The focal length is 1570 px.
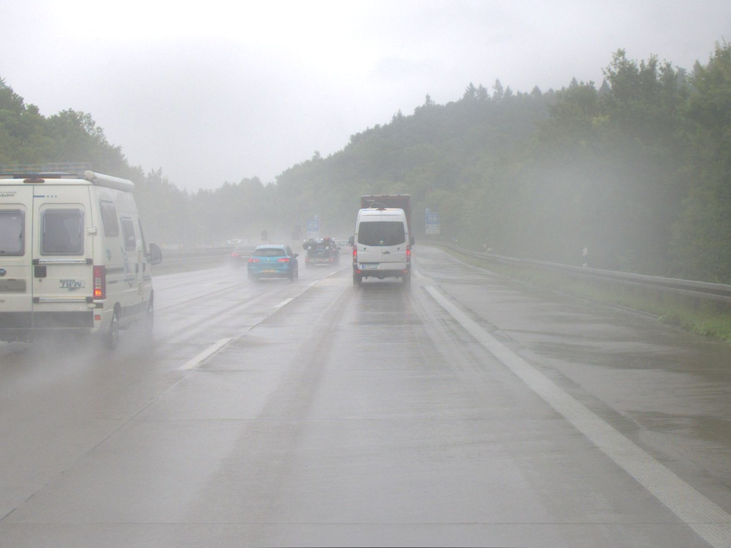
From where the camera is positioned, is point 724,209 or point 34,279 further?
point 724,209

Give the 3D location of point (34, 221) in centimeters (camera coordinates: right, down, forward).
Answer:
(-425, -67, 2008)

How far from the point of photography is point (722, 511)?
9.24 meters

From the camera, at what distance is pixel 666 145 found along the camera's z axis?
6837 cm

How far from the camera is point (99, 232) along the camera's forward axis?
66.0ft

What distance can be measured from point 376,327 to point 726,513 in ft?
140

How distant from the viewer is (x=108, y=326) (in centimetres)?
2005

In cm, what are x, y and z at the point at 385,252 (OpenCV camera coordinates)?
(66, -71, 5195)

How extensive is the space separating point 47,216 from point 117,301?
1505mm

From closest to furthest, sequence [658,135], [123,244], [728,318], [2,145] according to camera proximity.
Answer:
[2,145], [123,244], [728,318], [658,135]

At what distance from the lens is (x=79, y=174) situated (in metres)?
20.2

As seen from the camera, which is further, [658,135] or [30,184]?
[658,135]

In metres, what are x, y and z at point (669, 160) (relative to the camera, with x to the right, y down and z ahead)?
(12.95, -4.82, 66.64)

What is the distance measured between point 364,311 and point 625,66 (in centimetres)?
2400

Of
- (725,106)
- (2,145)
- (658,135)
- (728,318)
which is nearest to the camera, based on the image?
(2,145)

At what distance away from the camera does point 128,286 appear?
21669 mm

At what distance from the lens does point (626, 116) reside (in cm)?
7050

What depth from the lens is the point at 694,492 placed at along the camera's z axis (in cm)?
986

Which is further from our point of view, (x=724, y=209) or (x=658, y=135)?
(x=658, y=135)

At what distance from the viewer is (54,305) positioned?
2000cm

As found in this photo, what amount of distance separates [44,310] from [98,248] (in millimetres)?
1047

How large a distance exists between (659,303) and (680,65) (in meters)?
38.4

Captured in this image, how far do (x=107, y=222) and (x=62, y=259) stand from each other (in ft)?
2.70
